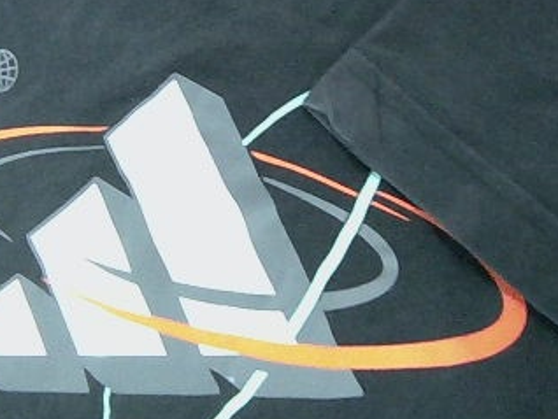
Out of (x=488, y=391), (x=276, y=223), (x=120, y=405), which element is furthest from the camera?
(x=120, y=405)

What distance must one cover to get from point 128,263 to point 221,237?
1.56 inches

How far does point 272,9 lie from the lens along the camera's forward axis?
28.2 cm

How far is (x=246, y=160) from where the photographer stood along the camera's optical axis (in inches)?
11.17

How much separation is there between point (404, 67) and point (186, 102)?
8.1 cm

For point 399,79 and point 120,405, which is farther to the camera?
point 120,405

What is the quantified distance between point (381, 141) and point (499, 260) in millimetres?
52

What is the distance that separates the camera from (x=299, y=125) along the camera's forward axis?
27.7 cm

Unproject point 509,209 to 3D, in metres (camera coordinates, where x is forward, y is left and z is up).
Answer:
(0.247, -0.069, 0.000)

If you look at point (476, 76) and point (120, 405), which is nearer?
point (476, 76)

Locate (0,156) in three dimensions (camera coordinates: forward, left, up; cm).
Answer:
(32.5, 11.2, 2.1)

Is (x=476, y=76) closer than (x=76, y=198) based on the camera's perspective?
Yes

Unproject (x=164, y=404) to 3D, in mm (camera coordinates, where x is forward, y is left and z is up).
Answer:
(293, 41, -69)

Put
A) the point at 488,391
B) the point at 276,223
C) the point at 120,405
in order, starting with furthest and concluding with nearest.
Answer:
the point at 120,405 → the point at 276,223 → the point at 488,391

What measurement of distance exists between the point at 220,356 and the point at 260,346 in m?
0.016

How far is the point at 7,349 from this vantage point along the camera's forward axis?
320mm

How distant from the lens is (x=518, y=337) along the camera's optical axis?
249mm

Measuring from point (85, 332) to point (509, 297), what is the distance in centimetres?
15.5

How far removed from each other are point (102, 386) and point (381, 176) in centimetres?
13.0

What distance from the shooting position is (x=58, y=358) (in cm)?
31.0

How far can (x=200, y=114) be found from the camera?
29.1cm

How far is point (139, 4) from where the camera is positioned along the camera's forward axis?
302 mm

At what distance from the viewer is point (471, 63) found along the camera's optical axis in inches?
9.99
